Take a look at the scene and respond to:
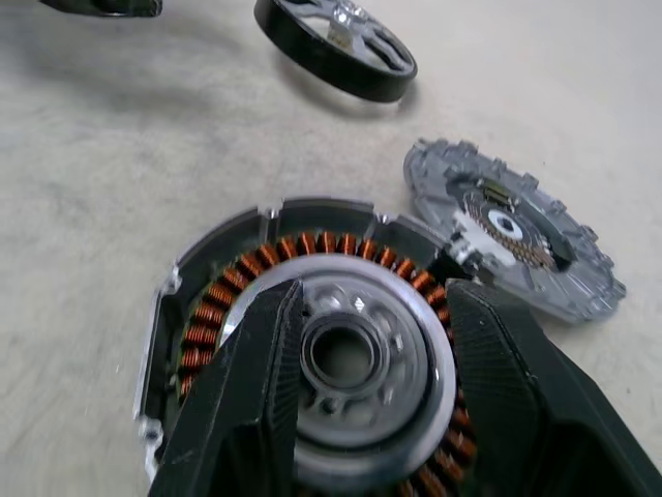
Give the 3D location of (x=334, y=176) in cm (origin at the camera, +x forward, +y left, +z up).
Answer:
(16.8, -0.4, 3.0)

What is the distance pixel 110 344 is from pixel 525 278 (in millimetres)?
122

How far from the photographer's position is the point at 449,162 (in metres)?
0.162

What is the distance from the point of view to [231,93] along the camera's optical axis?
0.184 m

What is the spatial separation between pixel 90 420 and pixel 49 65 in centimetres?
14.8

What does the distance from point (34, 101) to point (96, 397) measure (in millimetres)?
121

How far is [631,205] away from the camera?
20.2cm

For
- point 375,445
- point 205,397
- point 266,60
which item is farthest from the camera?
point 266,60

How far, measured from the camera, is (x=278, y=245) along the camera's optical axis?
0.116m

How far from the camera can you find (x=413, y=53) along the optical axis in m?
0.251

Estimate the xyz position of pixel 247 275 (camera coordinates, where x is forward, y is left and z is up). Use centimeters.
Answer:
(11.0, 2.1, -0.7)

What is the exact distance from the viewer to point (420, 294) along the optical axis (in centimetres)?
11.9

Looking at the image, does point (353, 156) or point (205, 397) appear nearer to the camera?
point (205, 397)

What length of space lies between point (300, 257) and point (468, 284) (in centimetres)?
4.6

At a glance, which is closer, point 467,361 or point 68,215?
point 467,361

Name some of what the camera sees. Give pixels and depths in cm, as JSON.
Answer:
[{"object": "motor housing", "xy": [310, 342], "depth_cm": 10.1}]

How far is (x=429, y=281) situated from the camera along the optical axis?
120mm

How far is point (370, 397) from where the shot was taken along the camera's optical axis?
9.5 cm
